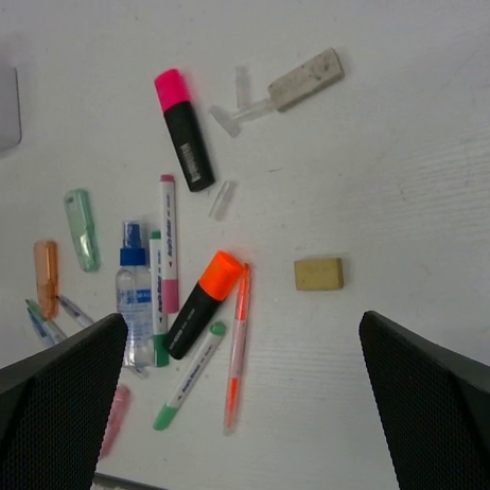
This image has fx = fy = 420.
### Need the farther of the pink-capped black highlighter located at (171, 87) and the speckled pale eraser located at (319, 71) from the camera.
the pink-capped black highlighter

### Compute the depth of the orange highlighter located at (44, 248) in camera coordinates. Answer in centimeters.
44.3 cm

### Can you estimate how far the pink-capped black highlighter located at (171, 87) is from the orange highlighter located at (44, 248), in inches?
8.8 in

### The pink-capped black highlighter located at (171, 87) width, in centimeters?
2.5 cm

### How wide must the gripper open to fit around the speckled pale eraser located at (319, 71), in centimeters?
2.3 cm

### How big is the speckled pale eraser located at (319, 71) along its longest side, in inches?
2.1 in

